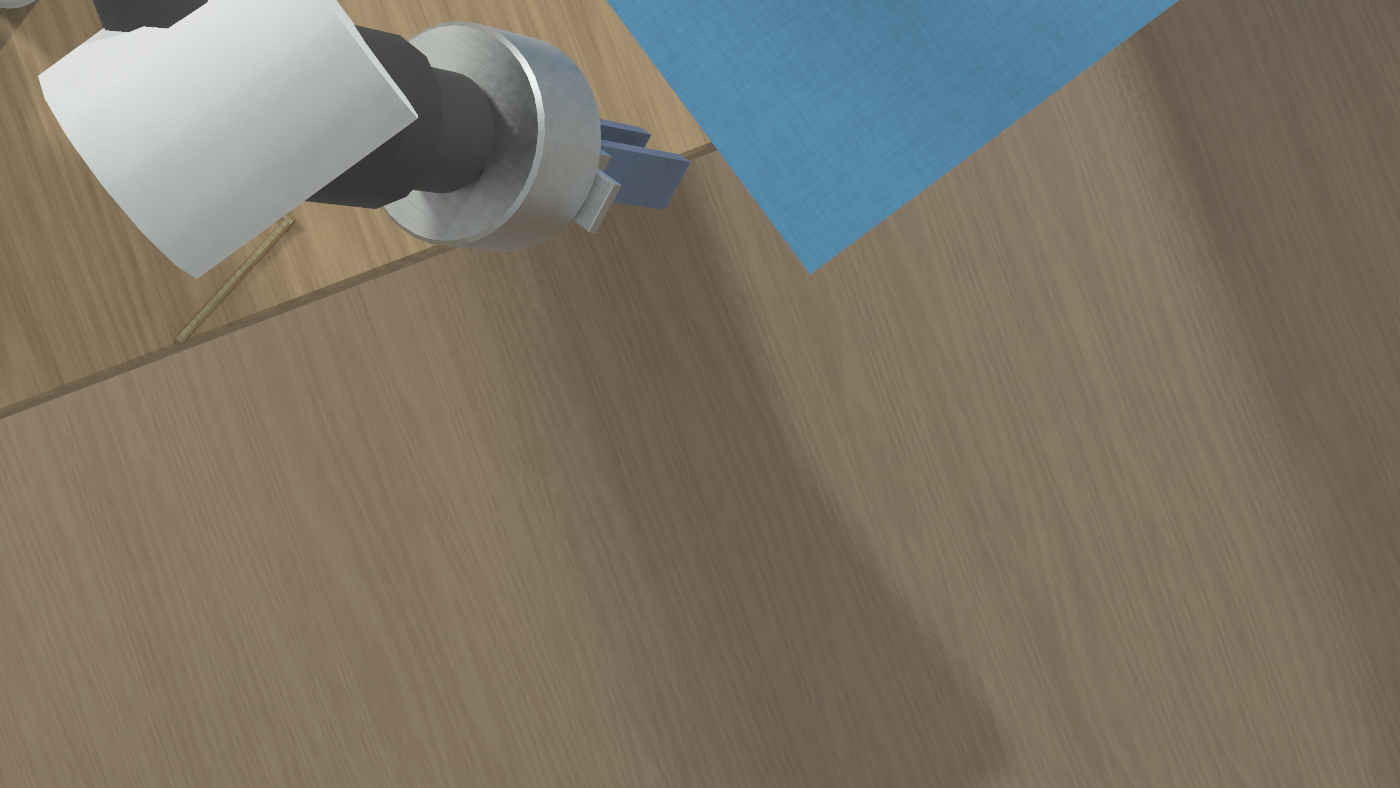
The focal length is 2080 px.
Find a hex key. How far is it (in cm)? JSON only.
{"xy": [235, 277], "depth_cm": 99.6}
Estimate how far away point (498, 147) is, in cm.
74.3
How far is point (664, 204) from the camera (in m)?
0.875
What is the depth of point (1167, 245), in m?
1.735
